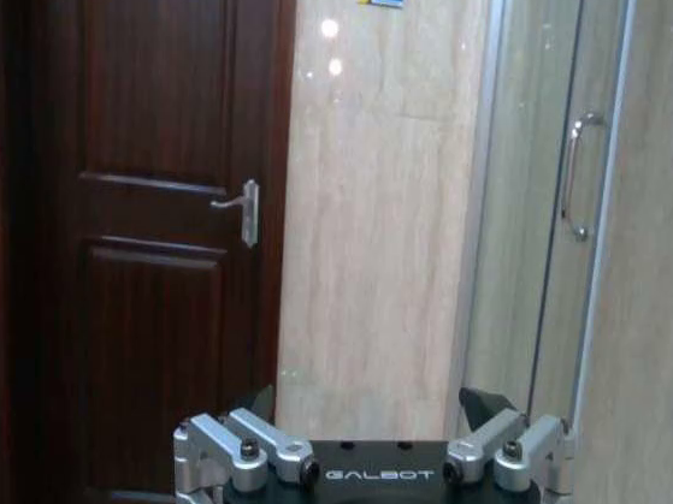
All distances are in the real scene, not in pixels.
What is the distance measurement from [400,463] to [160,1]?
126.3 centimetres

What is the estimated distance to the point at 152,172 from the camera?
3.819ft

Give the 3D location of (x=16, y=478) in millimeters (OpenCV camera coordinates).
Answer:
(-959, 509, 1165)

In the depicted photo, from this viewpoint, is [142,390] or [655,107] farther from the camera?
[142,390]

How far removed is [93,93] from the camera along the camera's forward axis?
114.3 centimetres

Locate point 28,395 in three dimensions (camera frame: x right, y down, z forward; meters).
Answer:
(-0.931, 0.325, 1.179)

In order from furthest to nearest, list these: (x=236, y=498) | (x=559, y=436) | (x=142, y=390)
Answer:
(x=142, y=390) → (x=559, y=436) → (x=236, y=498)

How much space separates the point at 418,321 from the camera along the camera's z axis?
3.625ft

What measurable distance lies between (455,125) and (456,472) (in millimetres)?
1031

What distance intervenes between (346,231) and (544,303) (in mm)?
538

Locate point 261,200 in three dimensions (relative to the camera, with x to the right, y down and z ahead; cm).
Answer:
(-20.5, -10.6, 108.3)

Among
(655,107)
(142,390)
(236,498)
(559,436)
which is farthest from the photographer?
(142,390)

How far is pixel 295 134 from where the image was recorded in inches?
41.83

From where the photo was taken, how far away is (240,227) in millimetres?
1177

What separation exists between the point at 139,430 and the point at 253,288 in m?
0.514

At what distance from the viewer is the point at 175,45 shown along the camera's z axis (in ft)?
3.722

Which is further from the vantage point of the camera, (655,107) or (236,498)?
(655,107)

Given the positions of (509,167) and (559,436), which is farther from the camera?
(509,167)

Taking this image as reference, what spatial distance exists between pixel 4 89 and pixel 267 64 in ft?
2.254

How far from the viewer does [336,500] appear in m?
0.117

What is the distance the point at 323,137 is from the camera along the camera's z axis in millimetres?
1063

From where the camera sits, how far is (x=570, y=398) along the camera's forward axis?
64.2 centimetres

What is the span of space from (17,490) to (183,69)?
107.0 cm
